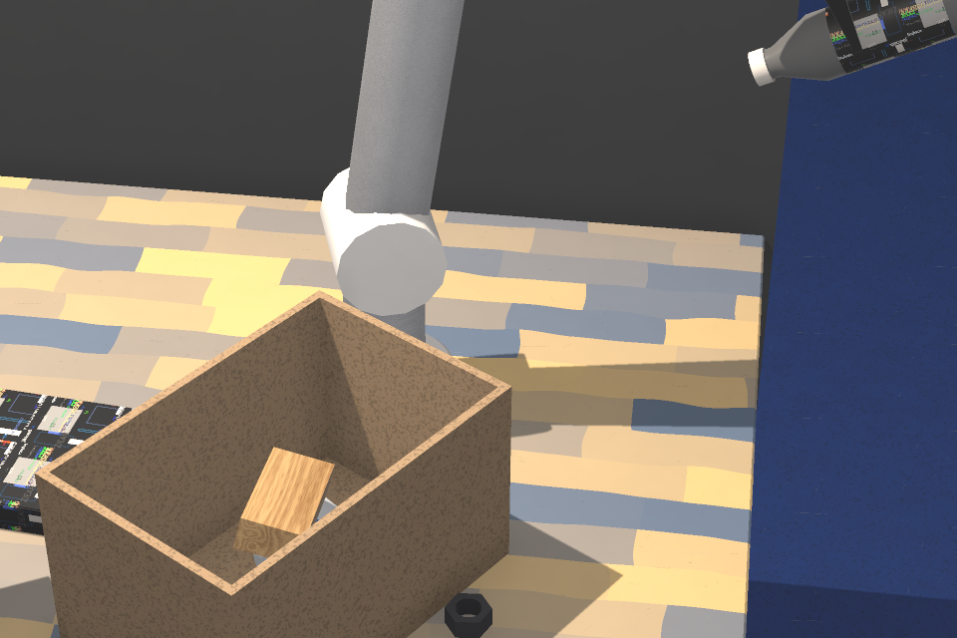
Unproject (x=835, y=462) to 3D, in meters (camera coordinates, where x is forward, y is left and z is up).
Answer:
(3.162, -0.543, -0.217)

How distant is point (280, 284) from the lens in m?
1.990

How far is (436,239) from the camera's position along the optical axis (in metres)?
1.705

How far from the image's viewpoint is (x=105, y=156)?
2.115m

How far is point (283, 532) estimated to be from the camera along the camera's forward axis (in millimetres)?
1497

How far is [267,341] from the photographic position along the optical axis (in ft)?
5.398

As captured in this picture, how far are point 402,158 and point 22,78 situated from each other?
57.5 cm

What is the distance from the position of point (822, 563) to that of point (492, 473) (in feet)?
4.811

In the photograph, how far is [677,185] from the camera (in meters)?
2.043

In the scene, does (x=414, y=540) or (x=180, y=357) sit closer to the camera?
(x=414, y=540)

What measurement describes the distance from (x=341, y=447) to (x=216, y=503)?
0.131 metres

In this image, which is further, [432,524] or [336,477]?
[336,477]

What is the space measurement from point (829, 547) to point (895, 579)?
4.23 inches

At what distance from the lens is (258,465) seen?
170.0 cm

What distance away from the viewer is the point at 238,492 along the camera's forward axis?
66.64 inches

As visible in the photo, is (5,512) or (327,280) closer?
(5,512)

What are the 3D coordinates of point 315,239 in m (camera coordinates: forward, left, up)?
(2.054, 0.161, 0.078)

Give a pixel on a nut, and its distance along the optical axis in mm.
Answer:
(468, 623), 1594 mm
